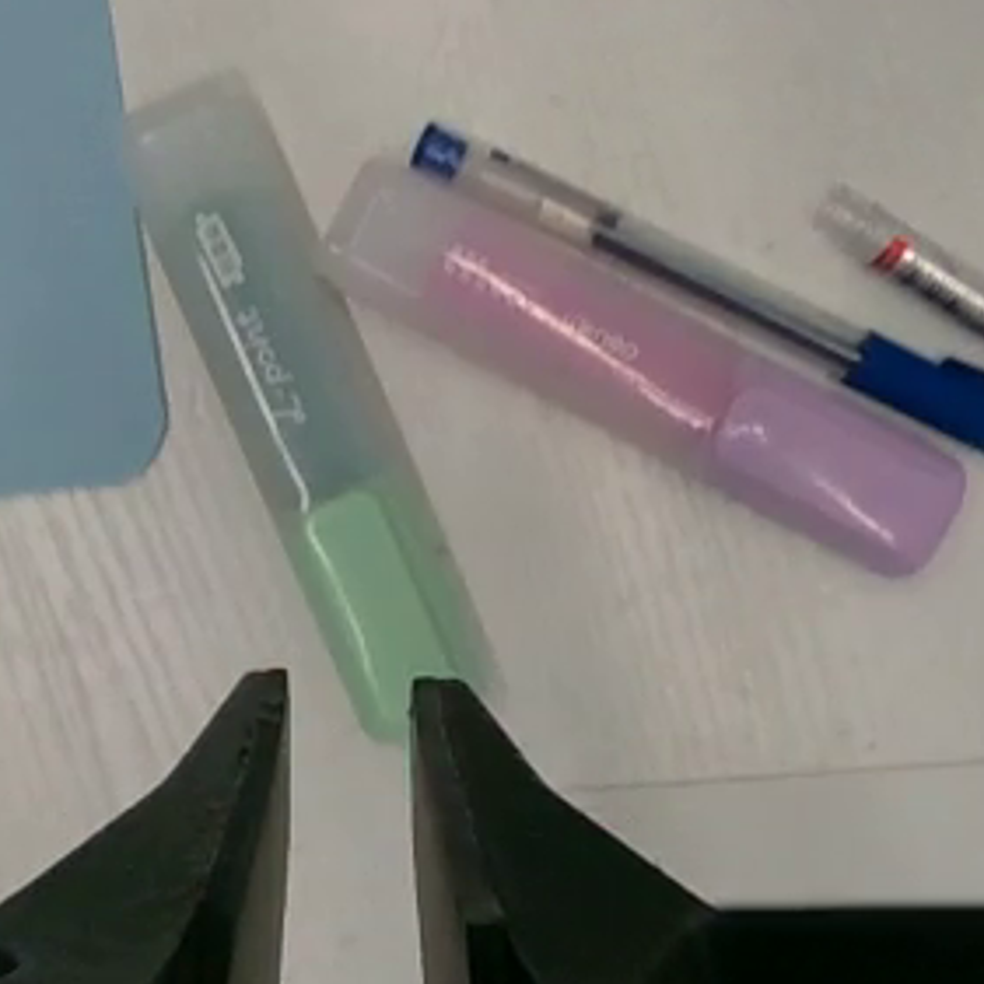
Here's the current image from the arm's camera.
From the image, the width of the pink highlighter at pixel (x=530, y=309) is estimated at 2.3cm.
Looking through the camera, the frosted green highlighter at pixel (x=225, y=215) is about 23.1cm away.
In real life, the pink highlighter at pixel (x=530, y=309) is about 11.5cm long.
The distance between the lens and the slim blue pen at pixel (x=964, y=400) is 23.5cm.
